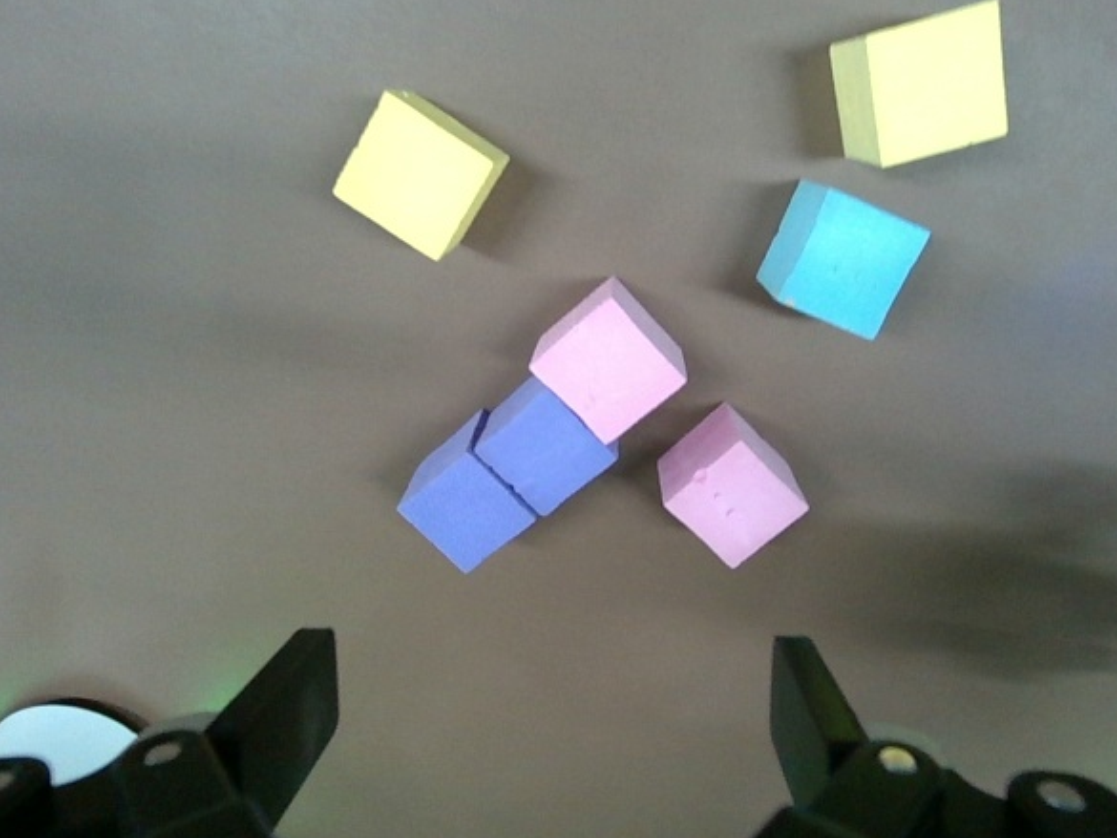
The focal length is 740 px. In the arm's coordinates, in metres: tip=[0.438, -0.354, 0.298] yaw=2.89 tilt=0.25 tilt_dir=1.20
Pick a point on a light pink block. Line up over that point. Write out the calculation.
Light pink block: at (606, 357)
Where the gripper would land: (594, 358)
Offset right in the picture ≈ 0.006 m
Offset up in the picture ≈ 0.001 m
Picture right, in the arm's axes = (cos(yaw), sin(yaw)) = (cos(2.89), sin(2.89)) = (-0.969, 0.249)
Picture up, in the arm's axes = (-sin(yaw), cos(yaw)) = (-0.249, -0.969)
Move = offset right · picture right + offset up · picture up = 0.006 · (-0.969, 0.249) + 0.001 · (-0.249, -0.969) = (-0.006, 0.001) m
Target = tip + move = (0.438, -0.354) + (-0.006, 0.001) = (0.432, -0.353) m
Distance to move = √((-0.006)² + 0.001²) = 0.006 m
Lined up before the move (within 0.02 m)? 0.006 < 0.02, so yes
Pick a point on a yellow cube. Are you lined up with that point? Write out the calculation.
Yellow cube: at (915, 84)
Where the gripper would land: (594, 358)
Offset right in the picture ≈ 0.154 m
Offset up in the picture ≈ 0.133 m
Picture right, in the arm's axes = (cos(yaw), sin(yaw)) = (cos(2.89), sin(2.89)) = (-0.969, 0.249)
Picture up, in the arm's axes = (-sin(yaw), cos(yaw)) = (-0.249, -0.969)
Move = offset right · picture right + offset up · picture up = 0.154 · (-0.969, 0.249) + 0.133 · (-0.249, -0.969) = (-0.182, -0.091) m
Target = tip + move = (0.438, -0.354) + (-0.182, -0.091) = (0.256, -0.445) m
Distance to move = √((-0.182)² + (-0.091)²) = 0.203 m
Lined up (within 0.02 m)? 0.203 ≥ 0.02, so no
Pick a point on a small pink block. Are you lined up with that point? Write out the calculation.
Small pink block: at (730, 485)
Where the gripper would land: (594, 358)
Offset right in the picture ≈ 0.076 m
Offset up in the picture ≈ -0.078 m
Picture right, in the arm's axes = (cos(yaw), sin(yaw)) = (cos(2.89), sin(2.89)) = (-0.969, 0.249)
Picture up, in the arm's axes = (-sin(yaw), cos(yaw)) = (-0.249, -0.969)
Move = offset right · picture right + offset up · picture up = 0.076 · (-0.969, 0.249) + (-0.078) · (-0.249, -0.969) = (-0.054, 0.095) m
Target = tip + move = (0.438, -0.354) + (-0.054, 0.095) = (0.384, -0.259) m
Distance to move = √((-0.054)² + 0.095²) = 0.109 m
Lined up (within 0.02 m)? 0.109 ≥ 0.02, so no
